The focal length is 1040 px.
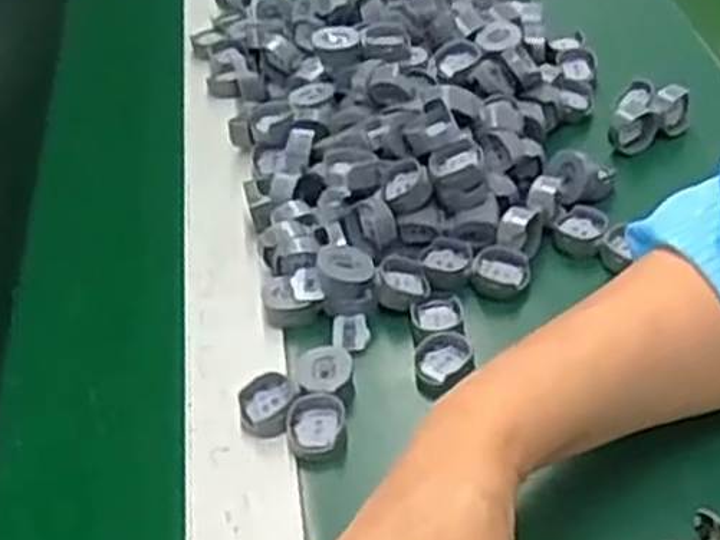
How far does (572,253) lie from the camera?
542 millimetres

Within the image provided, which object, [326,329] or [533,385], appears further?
[326,329]

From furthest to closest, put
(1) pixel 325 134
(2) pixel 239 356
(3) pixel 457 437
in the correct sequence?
1. (1) pixel 325 134
2. (2) pixel 239 356
3. (3) pixel 457 437

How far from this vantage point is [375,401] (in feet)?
1.57

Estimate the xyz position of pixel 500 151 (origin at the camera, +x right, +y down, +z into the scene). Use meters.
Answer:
(0.077, -0.064, 0.569)

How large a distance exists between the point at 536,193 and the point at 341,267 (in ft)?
0.37

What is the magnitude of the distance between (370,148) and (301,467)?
18.8cm

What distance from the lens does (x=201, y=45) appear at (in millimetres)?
746

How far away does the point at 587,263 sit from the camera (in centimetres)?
53.4

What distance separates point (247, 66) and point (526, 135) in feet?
0.65

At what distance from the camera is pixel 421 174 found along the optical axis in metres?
0.54

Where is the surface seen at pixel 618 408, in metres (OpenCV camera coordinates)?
(0.101, 0.054, 0.396)

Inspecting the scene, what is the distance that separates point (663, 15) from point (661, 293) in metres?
0.91

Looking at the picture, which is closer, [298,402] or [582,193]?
[298,402]

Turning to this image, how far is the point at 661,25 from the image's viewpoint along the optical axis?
48.29 inches

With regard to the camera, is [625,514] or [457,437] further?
[625,514]

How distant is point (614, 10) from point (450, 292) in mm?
758

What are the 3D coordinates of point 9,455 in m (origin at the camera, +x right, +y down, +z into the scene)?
(-0.165, 0.088, 0.499)

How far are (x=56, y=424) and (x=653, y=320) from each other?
314 millimetres

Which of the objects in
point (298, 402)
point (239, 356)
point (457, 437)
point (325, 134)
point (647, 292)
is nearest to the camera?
point (457, 437)

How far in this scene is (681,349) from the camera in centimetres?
39.6

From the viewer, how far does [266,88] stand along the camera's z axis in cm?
69.3

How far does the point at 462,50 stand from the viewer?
64.2 centimetres
